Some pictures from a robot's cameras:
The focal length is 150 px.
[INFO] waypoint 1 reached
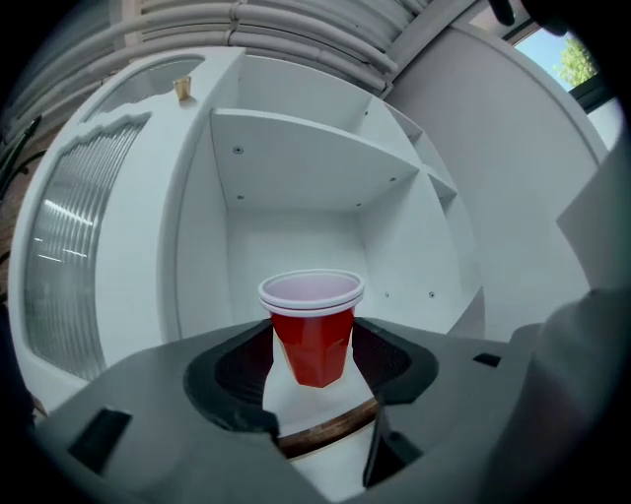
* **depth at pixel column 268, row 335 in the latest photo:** 8.1 cm
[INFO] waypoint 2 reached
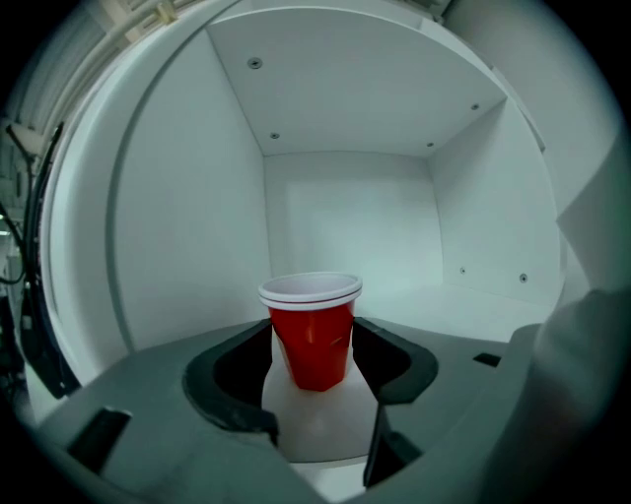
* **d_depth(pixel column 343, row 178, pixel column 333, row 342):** 19.5 cm
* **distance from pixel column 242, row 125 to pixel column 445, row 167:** 39.1 cm
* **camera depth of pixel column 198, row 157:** 7.9 cm
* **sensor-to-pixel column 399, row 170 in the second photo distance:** 27.8 cm
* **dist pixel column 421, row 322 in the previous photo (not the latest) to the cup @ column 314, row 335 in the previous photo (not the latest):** 35.4 cm
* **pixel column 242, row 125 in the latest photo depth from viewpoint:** 15.0 cm
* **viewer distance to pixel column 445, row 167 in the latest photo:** 23.8 cm
